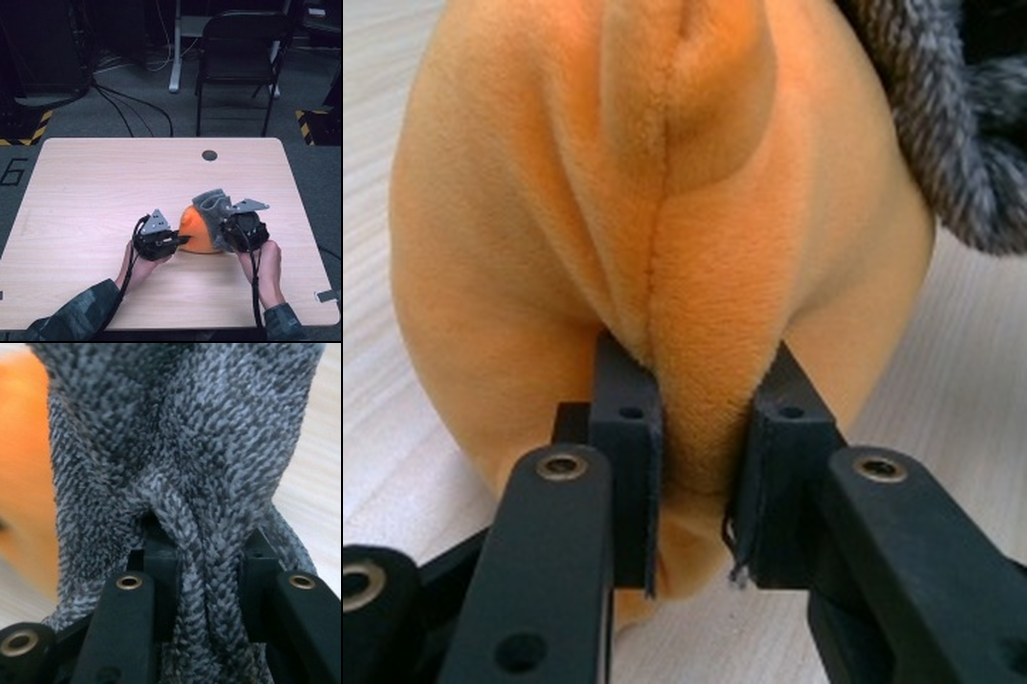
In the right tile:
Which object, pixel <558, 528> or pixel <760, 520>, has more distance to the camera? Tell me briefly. It would be pixel <760, 520>.
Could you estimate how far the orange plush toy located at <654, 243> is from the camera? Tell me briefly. Somewhere near 3.0 inches.
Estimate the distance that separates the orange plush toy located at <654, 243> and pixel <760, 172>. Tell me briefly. approx 0.6 inches
